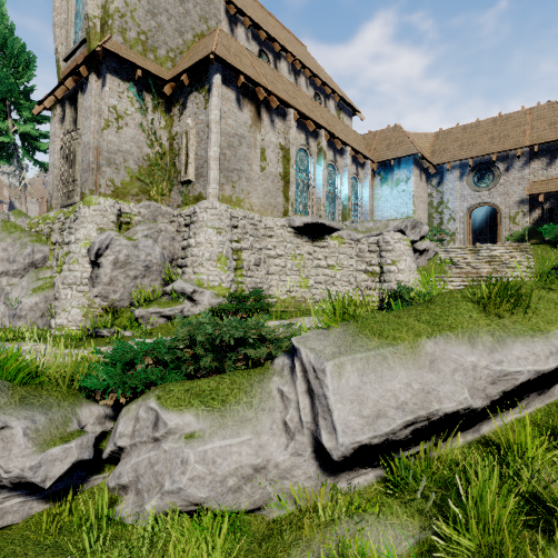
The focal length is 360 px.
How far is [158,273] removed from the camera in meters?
12.5

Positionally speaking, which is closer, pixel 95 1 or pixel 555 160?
pixel 95 1

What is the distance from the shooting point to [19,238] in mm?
15411

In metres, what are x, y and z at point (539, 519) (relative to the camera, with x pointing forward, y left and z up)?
(4.24, -2.97, -2.76)

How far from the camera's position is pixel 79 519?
15.6 feet

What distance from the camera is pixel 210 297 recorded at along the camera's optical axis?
11461 millimetres

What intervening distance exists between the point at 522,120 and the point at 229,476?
28425 millimetres

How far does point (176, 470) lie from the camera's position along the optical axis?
4.65 meters

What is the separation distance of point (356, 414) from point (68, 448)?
144 inches

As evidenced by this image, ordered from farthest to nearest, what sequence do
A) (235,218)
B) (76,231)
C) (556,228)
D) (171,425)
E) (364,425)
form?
(556,228)
(235,218)
(76,231)
(171,425)
(364,425)

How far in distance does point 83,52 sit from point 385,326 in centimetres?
1742

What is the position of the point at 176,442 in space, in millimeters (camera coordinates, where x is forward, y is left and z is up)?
(4781, 1413, -2235)

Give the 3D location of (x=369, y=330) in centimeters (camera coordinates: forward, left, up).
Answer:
(542, -134, -78)

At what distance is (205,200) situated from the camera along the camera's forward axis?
13.7 metres

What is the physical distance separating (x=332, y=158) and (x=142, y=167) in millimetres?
11666

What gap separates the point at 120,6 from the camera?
14.3 metres

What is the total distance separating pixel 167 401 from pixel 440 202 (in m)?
25.6

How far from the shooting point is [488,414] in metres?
5.44

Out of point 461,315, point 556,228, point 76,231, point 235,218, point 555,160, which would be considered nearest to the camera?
point 461,315

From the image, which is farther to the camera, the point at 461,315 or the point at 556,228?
the point at 556,228

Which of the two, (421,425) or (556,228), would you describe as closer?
(421,425)

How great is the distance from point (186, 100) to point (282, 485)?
50.9 feet

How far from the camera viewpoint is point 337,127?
23140 millimetres
